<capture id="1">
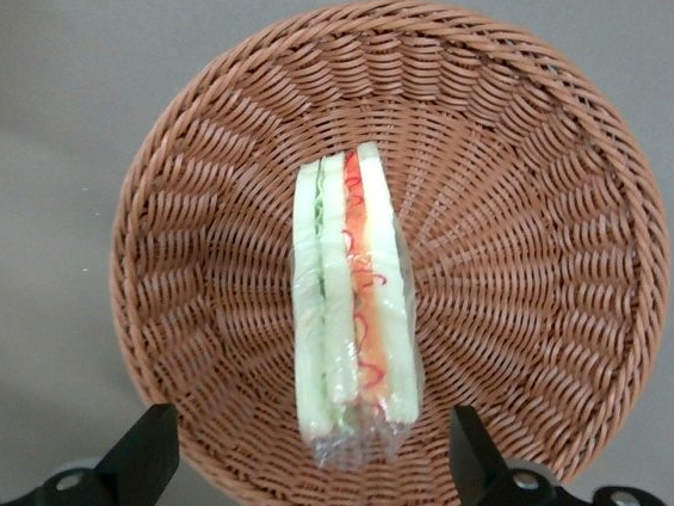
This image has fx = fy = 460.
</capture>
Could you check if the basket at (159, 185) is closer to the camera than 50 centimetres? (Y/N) Y
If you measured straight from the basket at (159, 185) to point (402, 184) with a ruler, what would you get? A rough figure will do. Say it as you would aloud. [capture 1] fourteen centimetres
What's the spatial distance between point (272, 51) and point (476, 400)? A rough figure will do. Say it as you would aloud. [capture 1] twenty-three centimetres
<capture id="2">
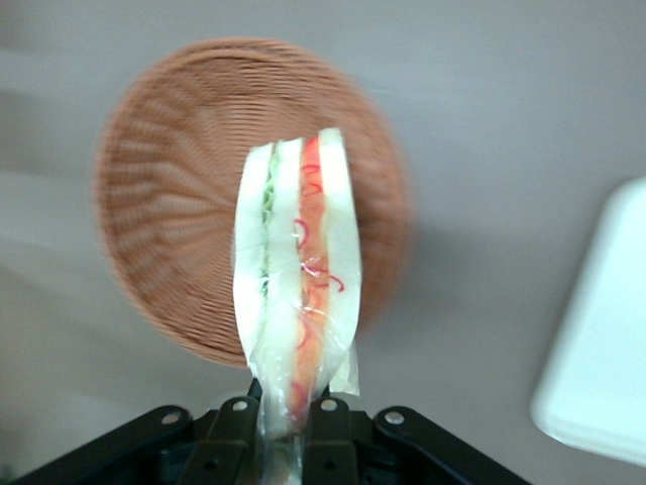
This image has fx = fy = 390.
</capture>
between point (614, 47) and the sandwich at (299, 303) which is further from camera point (614, 47)
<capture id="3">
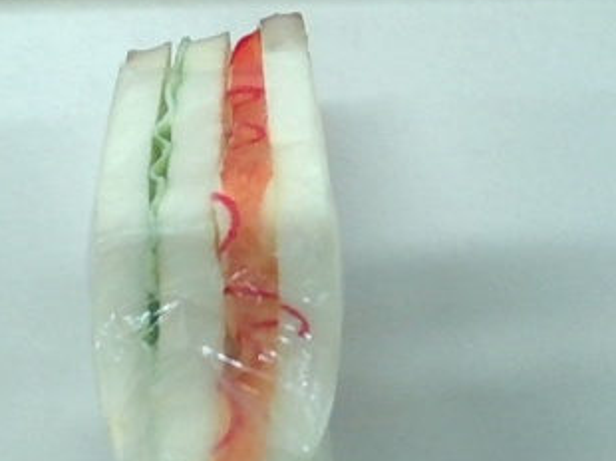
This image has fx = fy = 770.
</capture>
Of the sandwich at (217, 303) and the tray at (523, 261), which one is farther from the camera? the tray
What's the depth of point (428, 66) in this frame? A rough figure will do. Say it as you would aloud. twenty-nine centimetres
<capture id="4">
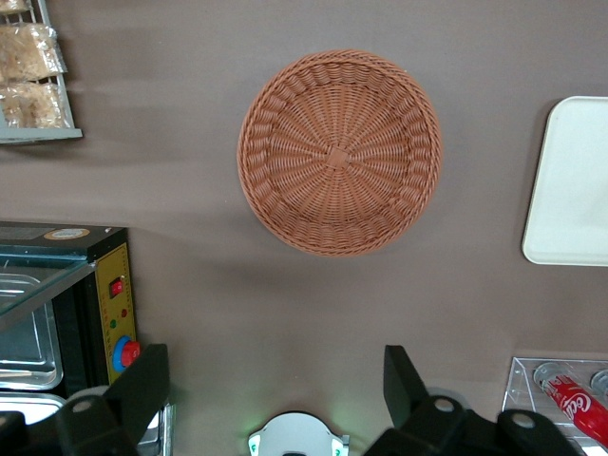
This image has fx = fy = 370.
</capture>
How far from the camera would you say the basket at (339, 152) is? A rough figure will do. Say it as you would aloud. fifty-seven centimetres
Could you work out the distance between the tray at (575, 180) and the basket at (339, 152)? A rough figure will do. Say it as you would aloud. thirty-eight centimetres
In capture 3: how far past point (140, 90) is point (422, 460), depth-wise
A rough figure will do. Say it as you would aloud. thirteen centimetres
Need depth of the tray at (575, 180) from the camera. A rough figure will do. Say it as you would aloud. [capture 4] fifty-eight centimetres
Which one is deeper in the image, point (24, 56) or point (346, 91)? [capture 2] point (24, 56)
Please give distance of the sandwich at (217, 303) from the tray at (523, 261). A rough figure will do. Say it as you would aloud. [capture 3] nineteen centimetres
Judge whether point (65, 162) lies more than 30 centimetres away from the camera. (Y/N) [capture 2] Y
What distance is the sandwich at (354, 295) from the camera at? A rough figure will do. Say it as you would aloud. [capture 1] twenty centimetres
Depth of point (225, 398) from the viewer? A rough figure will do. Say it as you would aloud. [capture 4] seventy-two centimetres
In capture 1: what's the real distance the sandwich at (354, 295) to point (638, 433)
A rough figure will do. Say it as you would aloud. twenty-four centimetres
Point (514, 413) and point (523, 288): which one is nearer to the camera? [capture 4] point (514, 413)
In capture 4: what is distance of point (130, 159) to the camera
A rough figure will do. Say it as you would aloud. fifty-nine centimetres
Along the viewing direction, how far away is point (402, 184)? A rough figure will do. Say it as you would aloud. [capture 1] twenty-seven centimetres
